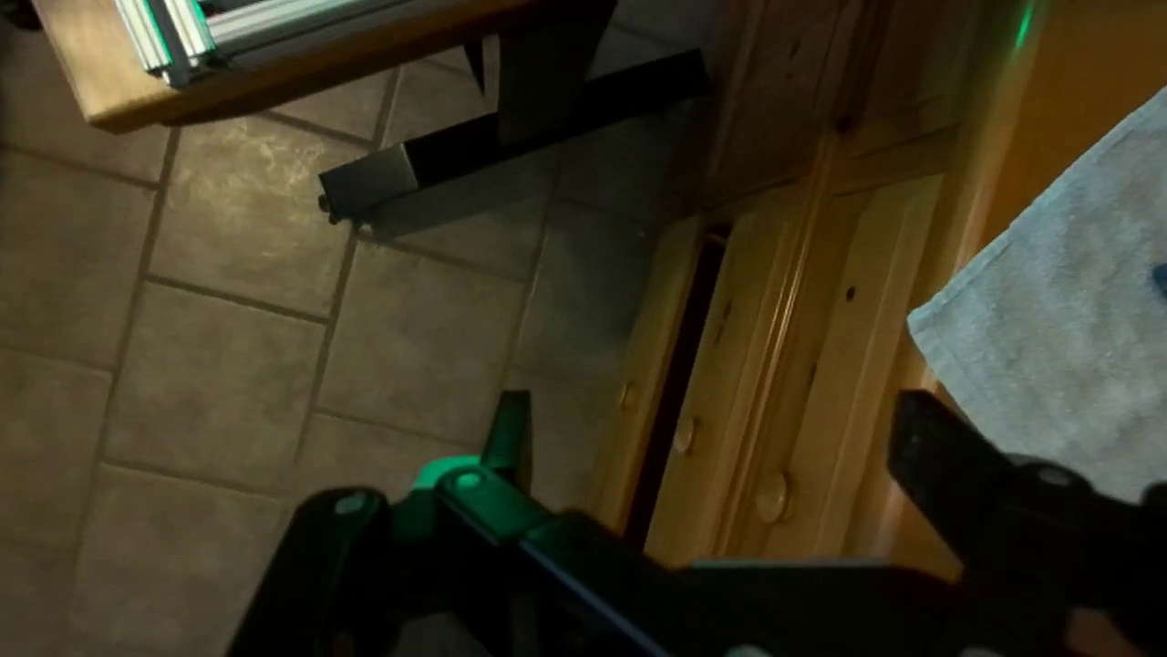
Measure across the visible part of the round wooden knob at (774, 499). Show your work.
Real size ≈ 3.9 cm
Endpoints: (774, 474), (774, 522)
Size in pixels = 522 - 474 = 48 px
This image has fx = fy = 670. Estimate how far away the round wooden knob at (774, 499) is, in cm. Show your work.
Distance from the camera = focal length * real size / size in pixels = 670 * 3.9 / 48 = 54.4 cm
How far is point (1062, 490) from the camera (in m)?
0.113
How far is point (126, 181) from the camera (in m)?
1.064
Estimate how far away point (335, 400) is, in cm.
113.8
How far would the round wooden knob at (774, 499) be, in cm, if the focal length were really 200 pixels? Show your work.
Distance from the camera = focal length * real size / size in pixels = 200 * 3.9 / 48 = 16.2 cm
